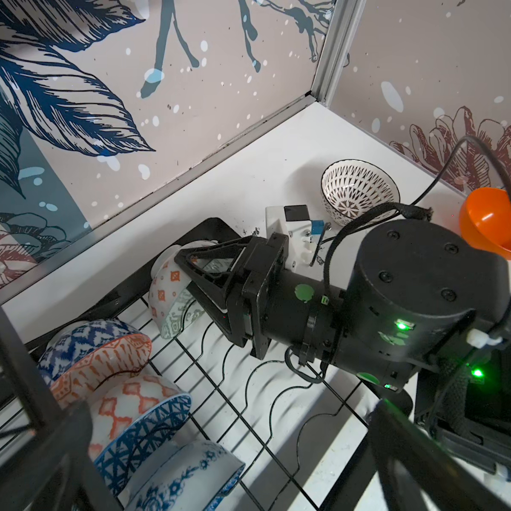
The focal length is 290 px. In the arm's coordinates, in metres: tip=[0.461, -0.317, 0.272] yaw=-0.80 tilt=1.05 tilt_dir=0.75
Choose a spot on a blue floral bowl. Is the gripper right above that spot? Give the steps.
Blue floral bowl: at (191, 473)
Where the gripper would land: (216, 439)
Offset right in the picture ≈ -0.019 m
Offset up in the picture ≈ -0.022 m
Picture right, in the arm's axes = (cos(yaw), sin(yaw)) = (cos(-0.80), sin(-0.80)) = (0.697, -0.717)
Picture up, in the arm's axes = (-sin(yaw), cos(yaw)) = (0.717, 0.697)
Move = offset right × picture right + offset up × picture up = -0.019 × (0.697, -0.717) + (-0.022) × (0.717, 0.697) = (-0.029, -0.002) m
Goal = tip + move = (0.461, -0.317) + (-0.029, -0.002) = (0.432, -0.319) m
Distance to move = √((-0.029)² + (-0.002)²) = 0.029 m
Lined up (within 0.02 m)? 0.029 ≥ 0.02, so no
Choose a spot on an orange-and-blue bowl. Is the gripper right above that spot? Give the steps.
Orange-and-blue bowl: at (138, 411)
Where the gripper would land: (216, 439)
Offset right in the picture ≈ -0.060 m
Offset up in the picture ≈ 0.015 m
Picture right, in the arm's axes = (cos(yaw), sin(yaw)) = (cos(-0.80), sin(-0.80)) = (0.697, -0.717)
Picture up, in the arm's axes = (-sin(yaw), cos(yaw)) = (0.717, 0.697)
Move = offset right × picture right + offset up × picture up = -0.060 × (0.697, -0.717) + 0.015 × (0.717, 0.697) = (-0.031, 0.053) m
Goal = tip + move = (0.461, -0.317) + (-0.031, 0.053) = (0.430, -0.264) m
Distance to move = √((-0.031)² + 0.053²) = 0.061 m
Lined up (within 0.02 m)? 0.061 ≥ 0.02, so no
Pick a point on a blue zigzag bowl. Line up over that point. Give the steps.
Blue zigzag bowl: at (85, 341)
Where the gripper would land: (216, 439)
Offset right in the picture ≈ -0.112 m
Offset up in the picture ≈ 0.064 m
Picture right, in the arm's axes = (cos(yaw), sin(yaw)) = (cos(-0.80), sin(-0.80)) = (0.697, -0.717)
Picture up, in the arm's axes = (-sin(yaw), cos(yaw)) = (0.717, 0.697)
Move = offset right × picture right + offset up × picture up = -0.112 × (0.697, -0.717) + 0.064 × (0.717, 0.697) = (-0.032, 0.125) m
Goal = tip + move = (0.461, -0.317) + (-0.032, 0.125) = (0.429, -0.192) m
Distance to move = √((-0.032)² + 0.125²) = 0.129 m
Lined up before moving (within 0.02 m)? 0.129 ≥ 0.02, so no
